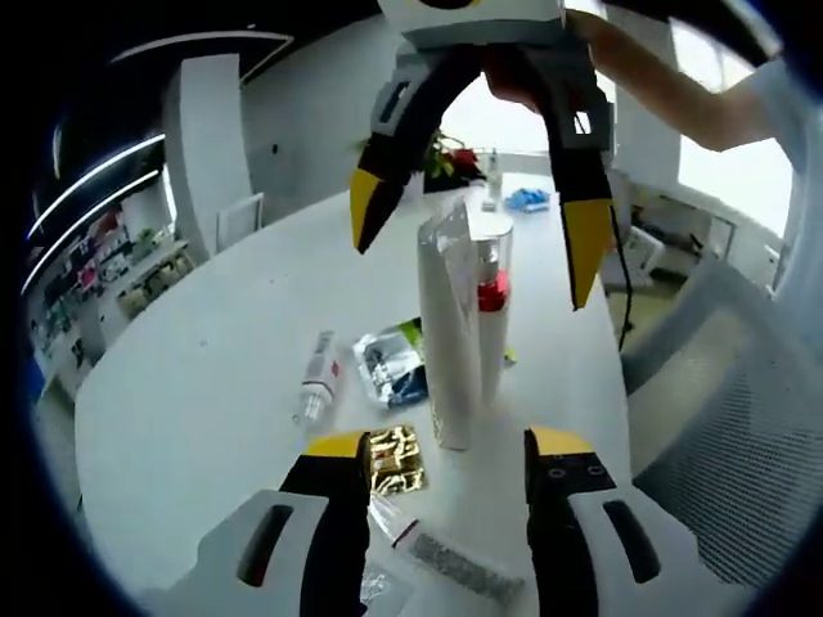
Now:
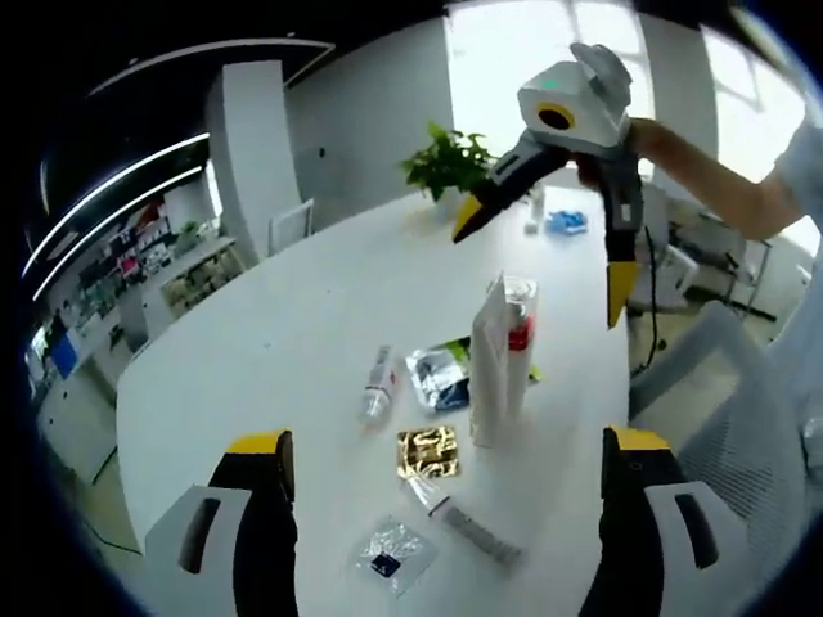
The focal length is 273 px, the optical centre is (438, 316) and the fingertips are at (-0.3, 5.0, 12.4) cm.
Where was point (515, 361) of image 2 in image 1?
[487, 330]
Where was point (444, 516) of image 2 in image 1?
[412, 547]
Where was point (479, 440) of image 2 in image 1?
[446, 441]
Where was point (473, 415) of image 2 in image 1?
[436, 409]
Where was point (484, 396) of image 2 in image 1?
[448, 380]
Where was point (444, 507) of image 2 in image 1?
[411, 535]
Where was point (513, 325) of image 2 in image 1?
[482, 277]
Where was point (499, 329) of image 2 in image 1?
[464, 275]
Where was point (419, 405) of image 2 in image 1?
[369, 401]
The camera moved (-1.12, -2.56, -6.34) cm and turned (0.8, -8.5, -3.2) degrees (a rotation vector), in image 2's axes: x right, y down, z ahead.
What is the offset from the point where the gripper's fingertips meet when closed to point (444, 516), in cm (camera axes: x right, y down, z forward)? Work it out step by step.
Match in image 1: (412, 547)
Lens distortion: too large to triangulate
Depth ≈ 18.6 cm
Right of the camera ≈ 0.5 cm
Down from the camera ≈ 17.0 cm
From the fingertips = (right, down, depth) − fingertips = (0.5, 17.0, 18.6) − (-0.3, 5.0, 12.4) = (0.8, 12.0, 6.2) cm
Between the fingers? no
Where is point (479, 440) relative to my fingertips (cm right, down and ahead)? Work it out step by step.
Match in image 1: (446, 441)
Lens distortion: too large to triangulate
Depth ≈ 22.7 cm
Right of the camera ≈ 3.6 cm
Down from the camera ≈ 11.2 cm
From the fingertips = (right, down, depth) − fingertips = (3.6, 11.2, 22.7) − (-0.3, 5.0, 12.4) = (3.9, 6.2, 10.3) cm
Between the fingers? no
